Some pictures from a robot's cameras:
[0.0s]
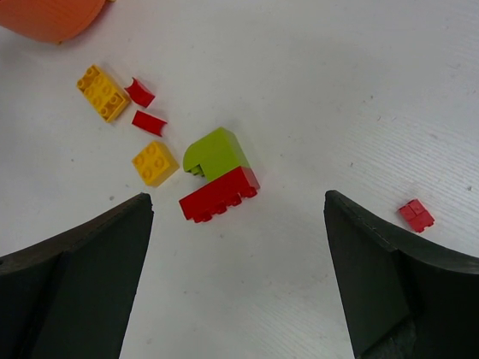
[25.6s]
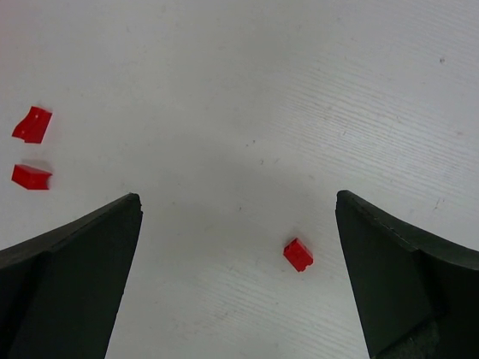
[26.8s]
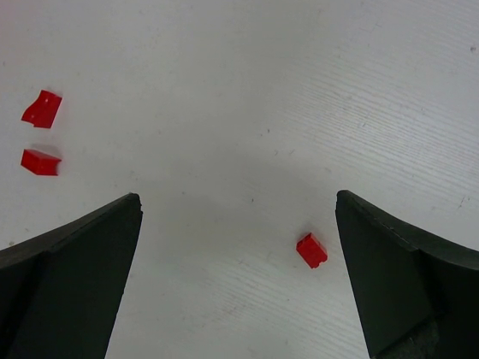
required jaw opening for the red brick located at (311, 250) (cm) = 2.4
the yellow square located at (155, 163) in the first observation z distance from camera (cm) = 31.6
